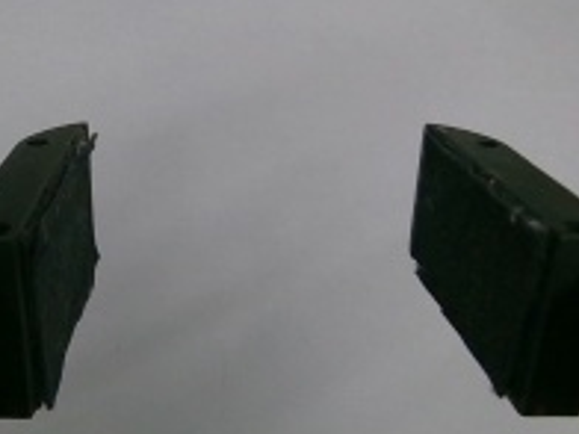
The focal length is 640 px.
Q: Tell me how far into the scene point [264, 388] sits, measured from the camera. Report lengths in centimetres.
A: approx. 16.0 cm
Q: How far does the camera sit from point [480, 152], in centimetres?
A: approx. 10.0 cm
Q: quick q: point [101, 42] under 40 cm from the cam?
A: yes
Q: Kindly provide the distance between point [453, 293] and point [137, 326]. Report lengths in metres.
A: approx. 0.084 m
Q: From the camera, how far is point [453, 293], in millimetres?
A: approx. 101 mm
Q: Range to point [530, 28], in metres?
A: approx. 0.231 m
